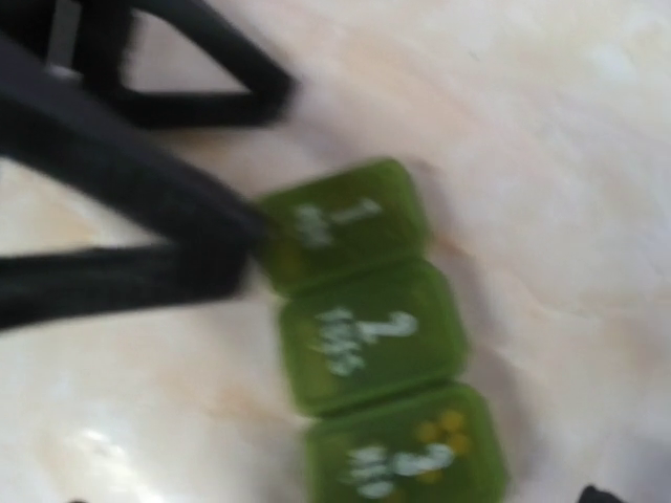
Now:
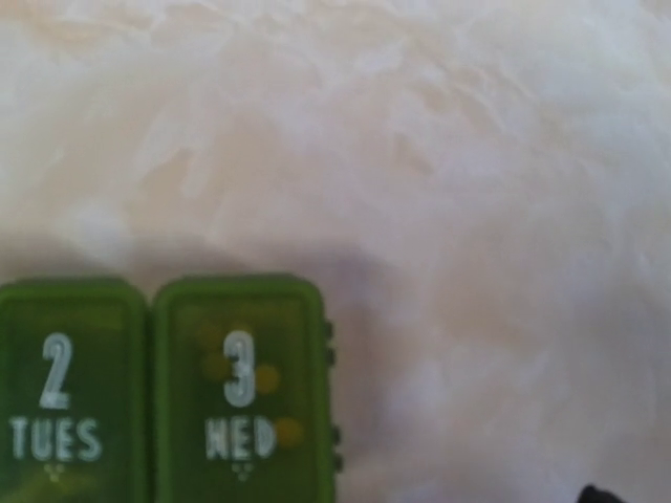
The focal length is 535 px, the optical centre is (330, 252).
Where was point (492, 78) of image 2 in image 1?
out of view
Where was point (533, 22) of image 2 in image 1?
out of view
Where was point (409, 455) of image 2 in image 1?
out of view
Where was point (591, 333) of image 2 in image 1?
out of view
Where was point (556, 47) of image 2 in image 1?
out of view
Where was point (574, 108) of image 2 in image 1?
out of view
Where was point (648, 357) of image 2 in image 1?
out of view
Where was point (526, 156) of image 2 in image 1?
out of view
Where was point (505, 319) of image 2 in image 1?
out of view
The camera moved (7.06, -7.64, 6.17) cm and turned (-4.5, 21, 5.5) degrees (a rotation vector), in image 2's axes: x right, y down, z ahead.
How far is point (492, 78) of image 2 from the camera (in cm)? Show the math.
Match in image 1: out of view, so can't triangulate
Depth ≈ 13.6 cm
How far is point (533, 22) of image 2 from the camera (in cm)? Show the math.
Match in image 1: out of view, so can't triangulate
Depth ≈ 14.3 cm
